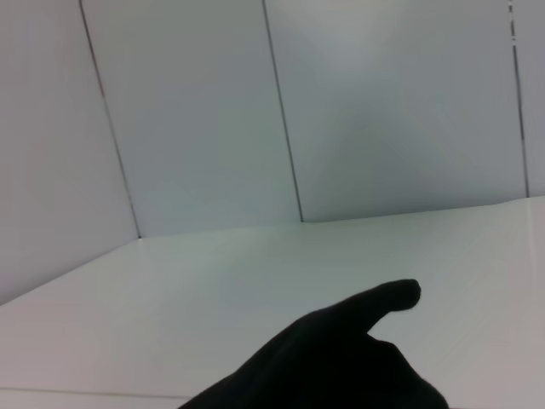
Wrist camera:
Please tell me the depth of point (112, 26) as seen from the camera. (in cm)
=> 105.6 cm.
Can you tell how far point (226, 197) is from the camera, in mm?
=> 1069 mm.
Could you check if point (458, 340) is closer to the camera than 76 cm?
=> Yes.
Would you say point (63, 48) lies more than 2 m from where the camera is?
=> No.
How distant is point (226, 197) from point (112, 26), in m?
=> 0.414 m.
